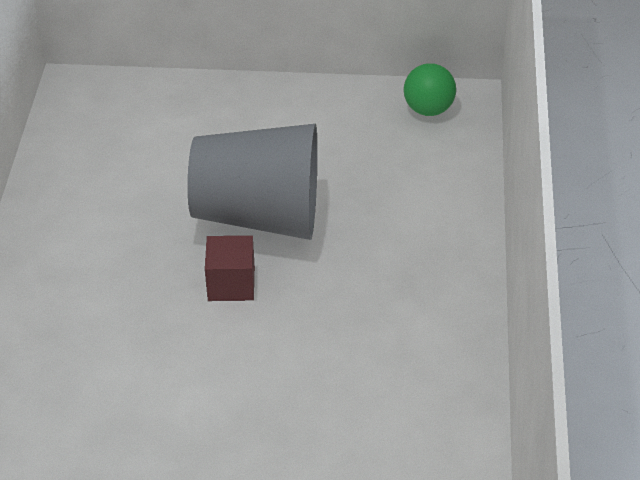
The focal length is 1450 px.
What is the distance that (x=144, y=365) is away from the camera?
1.001 meters

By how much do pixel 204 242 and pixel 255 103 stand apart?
166 mm

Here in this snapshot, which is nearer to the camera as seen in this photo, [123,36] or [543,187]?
[543,187]

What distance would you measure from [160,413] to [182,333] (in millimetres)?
72

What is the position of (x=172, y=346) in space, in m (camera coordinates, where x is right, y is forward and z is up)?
(-0.103, 1.013, -0.075)

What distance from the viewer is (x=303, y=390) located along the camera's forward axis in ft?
3.228

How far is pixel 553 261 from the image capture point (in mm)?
766

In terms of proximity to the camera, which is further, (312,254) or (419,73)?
(419,73)

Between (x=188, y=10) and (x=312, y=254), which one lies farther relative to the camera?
(x=188, y=10)

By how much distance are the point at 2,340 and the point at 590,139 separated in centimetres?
49.0

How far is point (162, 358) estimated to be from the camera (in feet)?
3.299

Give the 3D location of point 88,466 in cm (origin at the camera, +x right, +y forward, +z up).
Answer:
(-15.1, 94.1, -14.7)

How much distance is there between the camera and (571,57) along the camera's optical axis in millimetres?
1243

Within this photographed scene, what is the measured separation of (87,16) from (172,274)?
0.876ft

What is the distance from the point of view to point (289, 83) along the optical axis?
47.94 inches

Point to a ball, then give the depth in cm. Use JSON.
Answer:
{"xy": [429, 89], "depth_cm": 115.5}

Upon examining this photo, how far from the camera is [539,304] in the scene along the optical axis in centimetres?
79.4

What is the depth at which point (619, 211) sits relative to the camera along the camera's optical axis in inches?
43.63
